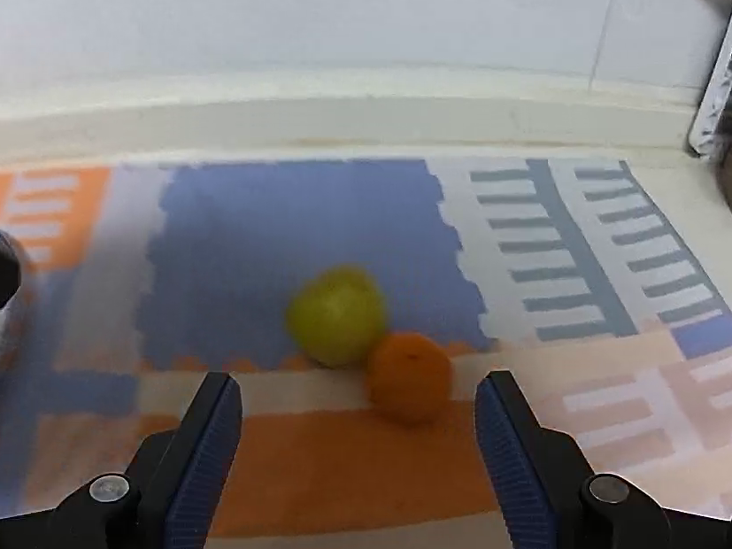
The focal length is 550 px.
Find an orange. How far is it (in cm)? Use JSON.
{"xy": [411, 372], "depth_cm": 23.1}
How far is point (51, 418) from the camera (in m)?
0.23
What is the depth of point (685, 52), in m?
0.42
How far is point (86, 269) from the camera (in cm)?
30.3
